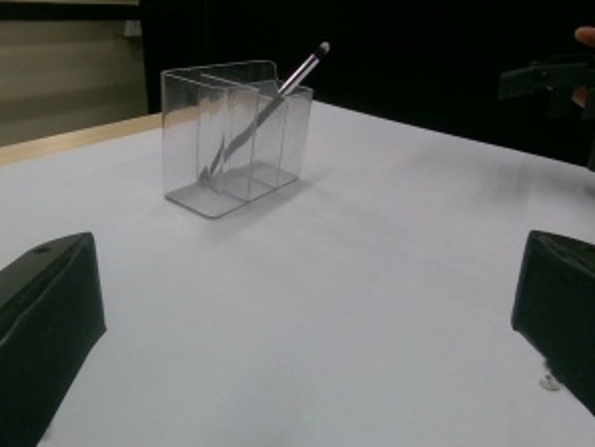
Question: Order the spot at pixel (115, 109) and the spot at pixel (229, 211) by distance to the camera: which is closest?
A: the spot at pixel (229, 211) B: the spot at pixel (115, 109)
Answer: A

Question: Could you estimate how far the spot at pixel (521, 237) is from the camera?
A: 37.5 centimetres B: 20.7 centimetres
Answer: A

Question: Tell me how far into the scene the spot at pixel (381, 159) sits, measured from the camera.
A: 88.4 centimetres B: 50.0 centimetres
Answer: B

Question: Find the depth of the spot at pixel (537, 227).
A: 39.4 centimetres B: 18.4 centimetres
Answer: A

Question: I'd like to know the distance between the spot at pixel (381, 159) and the spot at pixel (537, 227).
A: 17.3 centimetres B: 34.7 centimetres C: 69.3 centimetres D: 138.5 centimetres
Answer: A

